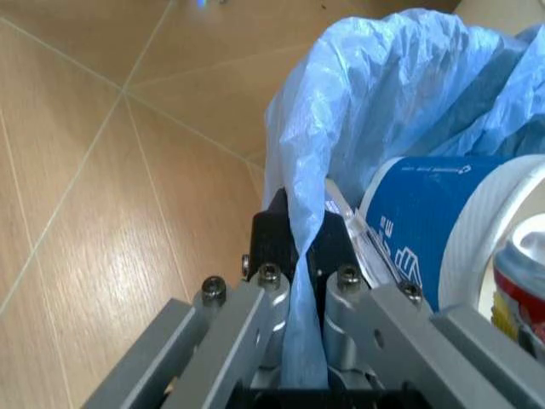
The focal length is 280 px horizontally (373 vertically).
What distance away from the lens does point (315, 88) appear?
4.28 inches

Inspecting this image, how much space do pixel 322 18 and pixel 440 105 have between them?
0.494 metres

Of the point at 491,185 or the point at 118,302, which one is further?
the point at 118,302

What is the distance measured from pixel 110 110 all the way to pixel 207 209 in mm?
176

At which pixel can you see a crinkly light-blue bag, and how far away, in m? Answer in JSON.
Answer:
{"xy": [399, 95], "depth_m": 0.148}

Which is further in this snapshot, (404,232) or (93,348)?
(93,348)

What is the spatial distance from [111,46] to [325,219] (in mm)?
447

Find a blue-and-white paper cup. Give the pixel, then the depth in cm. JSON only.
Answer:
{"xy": [425, 217], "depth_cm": 13.5}

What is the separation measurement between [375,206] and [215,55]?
15.63 inches

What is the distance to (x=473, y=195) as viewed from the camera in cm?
11.7

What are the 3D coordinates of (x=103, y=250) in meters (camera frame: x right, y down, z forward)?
(-0.213, 0.041, 0.346)

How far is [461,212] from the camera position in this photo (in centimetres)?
11.8

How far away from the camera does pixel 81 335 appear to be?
317 millimetres

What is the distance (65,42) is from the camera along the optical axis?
398mm

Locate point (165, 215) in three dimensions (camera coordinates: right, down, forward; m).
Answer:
(-0.147, 0.008, 0.381)

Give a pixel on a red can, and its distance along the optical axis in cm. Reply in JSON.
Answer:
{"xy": [521, 282], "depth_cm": 8.3}

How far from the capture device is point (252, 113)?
1.535ft

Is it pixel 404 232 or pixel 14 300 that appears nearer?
pixel 404 232

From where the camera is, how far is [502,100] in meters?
0.154

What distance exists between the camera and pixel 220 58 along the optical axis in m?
0.475
